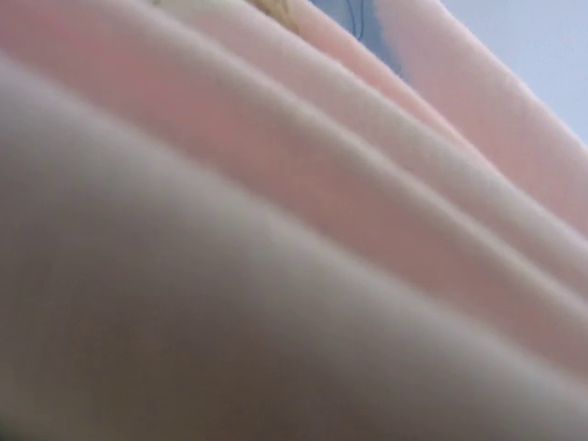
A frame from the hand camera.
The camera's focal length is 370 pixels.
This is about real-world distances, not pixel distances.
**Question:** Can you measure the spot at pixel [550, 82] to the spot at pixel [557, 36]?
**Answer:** 2.3 in

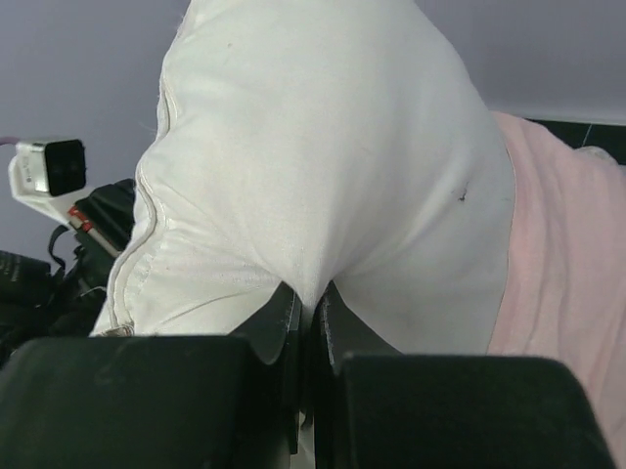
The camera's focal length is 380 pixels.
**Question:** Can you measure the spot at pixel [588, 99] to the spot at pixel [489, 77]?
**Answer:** 6.1 in

